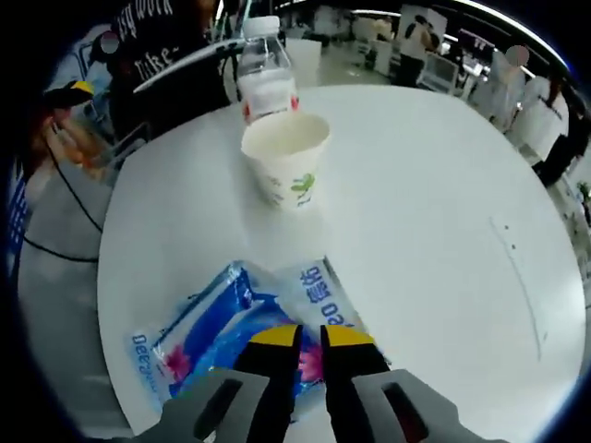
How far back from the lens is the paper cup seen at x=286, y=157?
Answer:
I'd estimate 12.9 cm.
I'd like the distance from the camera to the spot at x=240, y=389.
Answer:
The camera is 4.6 cm from the spot at x=240, y=389.
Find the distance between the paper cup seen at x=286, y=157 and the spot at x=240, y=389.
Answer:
Roughly 13.3 cm in a straight line.
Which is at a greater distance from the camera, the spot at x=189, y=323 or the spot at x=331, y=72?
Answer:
The spot at x=331, y=72 is the more distant one.
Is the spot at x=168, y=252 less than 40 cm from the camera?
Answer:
Yes.
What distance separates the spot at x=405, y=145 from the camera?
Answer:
Roughly 26.6 cm from the viewpoint.
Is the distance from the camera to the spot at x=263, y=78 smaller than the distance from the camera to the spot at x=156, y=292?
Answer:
Yes.
